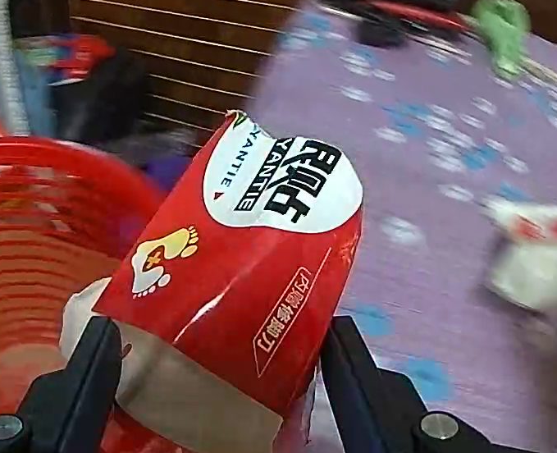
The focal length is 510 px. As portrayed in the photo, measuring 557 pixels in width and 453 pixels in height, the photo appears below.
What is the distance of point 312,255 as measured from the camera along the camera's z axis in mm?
114

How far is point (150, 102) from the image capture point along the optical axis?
3.660ft

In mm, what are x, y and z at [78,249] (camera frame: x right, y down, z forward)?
(-130, 16, 312)

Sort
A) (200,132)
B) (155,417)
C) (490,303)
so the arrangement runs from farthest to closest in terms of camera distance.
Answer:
(200,132) > (490,303) > (155,417)

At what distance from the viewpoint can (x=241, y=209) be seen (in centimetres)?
11.8

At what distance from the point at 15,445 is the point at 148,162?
777 millimetres

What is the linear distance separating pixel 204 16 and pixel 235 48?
0.093 m

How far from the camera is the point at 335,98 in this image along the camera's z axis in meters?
0.449

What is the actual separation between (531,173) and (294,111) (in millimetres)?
218

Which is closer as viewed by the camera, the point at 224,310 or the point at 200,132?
the point at 224,310

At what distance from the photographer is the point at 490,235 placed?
1.093 ft

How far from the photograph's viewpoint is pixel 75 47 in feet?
3.059

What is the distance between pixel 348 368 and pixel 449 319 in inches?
7.49

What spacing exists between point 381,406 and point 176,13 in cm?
102.8

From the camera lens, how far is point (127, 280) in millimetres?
116

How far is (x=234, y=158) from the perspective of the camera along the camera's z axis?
0.130 meters

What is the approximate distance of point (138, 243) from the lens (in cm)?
12.2

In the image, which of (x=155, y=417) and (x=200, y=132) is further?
(x=200, y=132)

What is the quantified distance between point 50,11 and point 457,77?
0.992 meters

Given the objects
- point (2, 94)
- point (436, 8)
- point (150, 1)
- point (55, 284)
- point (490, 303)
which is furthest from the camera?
point (150, 1)

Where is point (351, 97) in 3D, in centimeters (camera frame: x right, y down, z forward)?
(6.9, -11.8, 45.3)

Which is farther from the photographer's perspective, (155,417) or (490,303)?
(490,303)

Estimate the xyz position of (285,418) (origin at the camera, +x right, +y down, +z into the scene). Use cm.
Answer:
(0.2, 4.3, 10.7)
